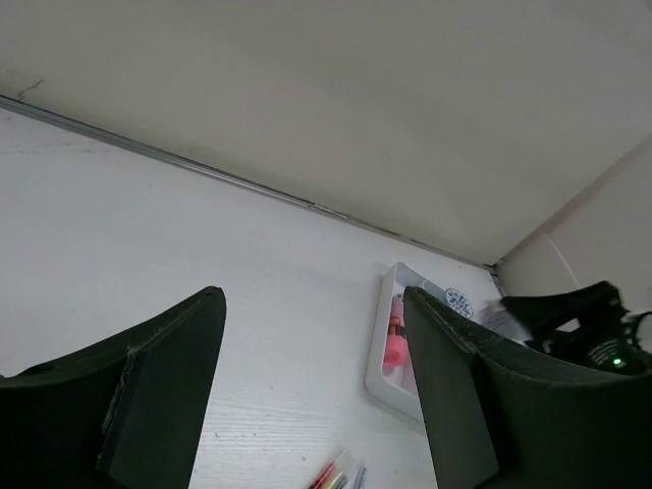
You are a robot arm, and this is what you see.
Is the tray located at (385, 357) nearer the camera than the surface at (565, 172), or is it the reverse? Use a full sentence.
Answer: Comparing the tray located at (385, 357) with the surface at (565, 172), the nearer to the camera is the tray located at (385, 357).
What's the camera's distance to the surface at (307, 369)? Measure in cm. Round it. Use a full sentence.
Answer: The depth of the surface at (307, 369) is 53 cm.
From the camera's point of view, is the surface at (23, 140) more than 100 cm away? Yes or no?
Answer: no
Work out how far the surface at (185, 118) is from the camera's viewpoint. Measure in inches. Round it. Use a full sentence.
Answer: Measured from the camera, the surface at (185, 118) is 25 in away.
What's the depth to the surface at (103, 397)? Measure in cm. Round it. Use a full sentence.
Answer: Along the camera's viewing axis, the surface at (103, 397) is 7 cm out.
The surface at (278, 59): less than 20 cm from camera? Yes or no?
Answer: no
